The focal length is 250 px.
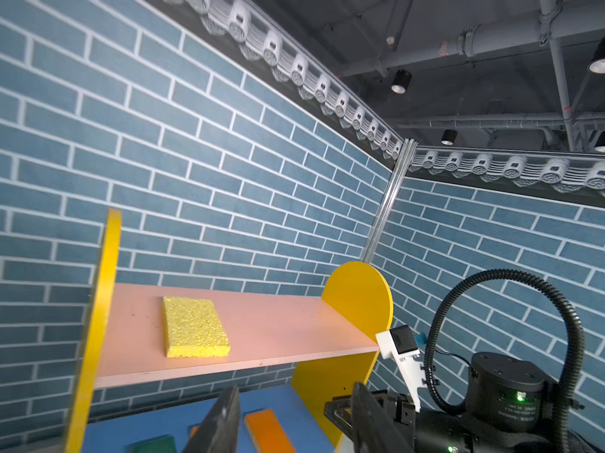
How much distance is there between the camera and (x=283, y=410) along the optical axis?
612 millimetres

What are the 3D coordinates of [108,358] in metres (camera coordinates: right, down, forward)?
(-0.208, 0.132, 0.253)

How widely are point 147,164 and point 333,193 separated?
51.5cm

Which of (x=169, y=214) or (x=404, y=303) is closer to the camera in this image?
(x=169, y=214)

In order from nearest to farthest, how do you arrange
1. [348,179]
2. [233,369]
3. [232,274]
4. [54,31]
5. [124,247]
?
[233,369], [54,31], [124,247], [232,274], [348,179]

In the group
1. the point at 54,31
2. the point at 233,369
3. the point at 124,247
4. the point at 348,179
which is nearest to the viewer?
the point at 233,369

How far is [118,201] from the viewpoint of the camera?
48.0 cm

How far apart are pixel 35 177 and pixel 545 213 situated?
1.063 meters

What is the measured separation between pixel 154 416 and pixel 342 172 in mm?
746

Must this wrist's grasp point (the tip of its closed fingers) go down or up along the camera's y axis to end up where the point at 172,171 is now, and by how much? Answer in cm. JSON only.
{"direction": "up", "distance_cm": 16.1}

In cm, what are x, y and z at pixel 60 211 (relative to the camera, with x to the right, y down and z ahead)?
(-42.6, -2.4, 43.2)

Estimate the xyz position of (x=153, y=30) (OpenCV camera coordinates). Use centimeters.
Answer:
(-25.5, -31.1, 45.2)

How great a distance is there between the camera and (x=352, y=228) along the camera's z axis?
930 millimetres

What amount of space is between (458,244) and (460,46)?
2.141 meters

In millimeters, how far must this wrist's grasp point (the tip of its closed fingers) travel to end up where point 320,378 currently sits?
629

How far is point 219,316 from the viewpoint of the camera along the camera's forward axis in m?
0.409

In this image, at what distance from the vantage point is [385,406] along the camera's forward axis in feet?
0.891

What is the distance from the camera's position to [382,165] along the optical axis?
0.927 metres

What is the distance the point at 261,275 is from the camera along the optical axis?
735mm

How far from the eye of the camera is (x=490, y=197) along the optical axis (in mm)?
746

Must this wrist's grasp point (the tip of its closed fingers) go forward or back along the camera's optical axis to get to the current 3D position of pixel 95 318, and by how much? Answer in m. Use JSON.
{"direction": "forward", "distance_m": 0.131}

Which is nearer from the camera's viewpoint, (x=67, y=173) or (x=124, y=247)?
(x=67, y=173)

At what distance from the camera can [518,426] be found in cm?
21.3

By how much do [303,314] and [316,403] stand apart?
0.267 metres

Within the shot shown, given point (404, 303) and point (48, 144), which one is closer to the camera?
point (48, 144)

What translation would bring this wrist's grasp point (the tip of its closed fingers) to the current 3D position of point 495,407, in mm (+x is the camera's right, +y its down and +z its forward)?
(176, 92, 132)

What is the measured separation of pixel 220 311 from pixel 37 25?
1.560 feet
